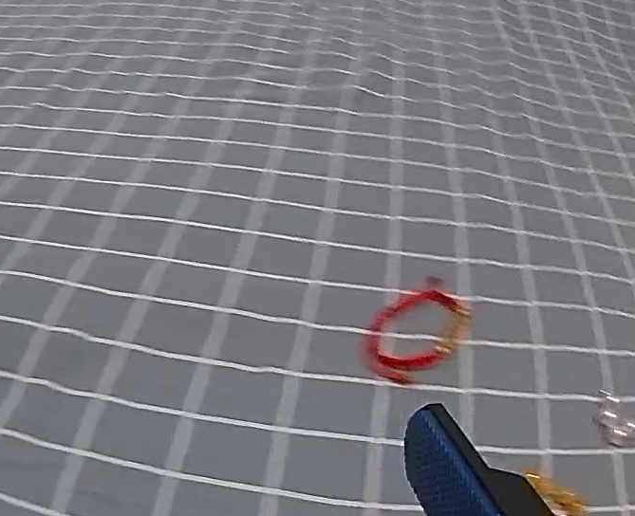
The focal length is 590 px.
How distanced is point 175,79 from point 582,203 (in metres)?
0.41

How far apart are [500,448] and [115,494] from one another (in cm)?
20.4

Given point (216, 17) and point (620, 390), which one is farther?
point (216, 17)

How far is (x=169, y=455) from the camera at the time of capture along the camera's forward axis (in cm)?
27.7

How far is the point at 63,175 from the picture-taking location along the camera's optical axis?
43.1 centimetres

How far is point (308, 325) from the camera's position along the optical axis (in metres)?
0.35

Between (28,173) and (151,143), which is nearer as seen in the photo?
(28,173)

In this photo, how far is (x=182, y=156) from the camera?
0.47 metres

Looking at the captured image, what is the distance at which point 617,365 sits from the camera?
0.35 meters

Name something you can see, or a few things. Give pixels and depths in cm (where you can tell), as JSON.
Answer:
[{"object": "red cord bracelet", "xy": [415, 334]}, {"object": "grey checked bedspread", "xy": [173, 63], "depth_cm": 58.4}]

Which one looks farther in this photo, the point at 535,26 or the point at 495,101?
the point at 535,26

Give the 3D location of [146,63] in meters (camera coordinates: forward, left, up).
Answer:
(0.581, 0.176, 0.210)

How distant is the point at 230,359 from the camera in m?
0.33

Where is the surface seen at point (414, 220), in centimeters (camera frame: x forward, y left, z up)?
(43.4, -7.3, 2.8)

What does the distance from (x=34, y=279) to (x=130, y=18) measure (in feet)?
1.46

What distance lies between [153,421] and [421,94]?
429mm

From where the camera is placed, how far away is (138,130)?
19.24 inches

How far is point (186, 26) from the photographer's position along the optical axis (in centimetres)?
65.2
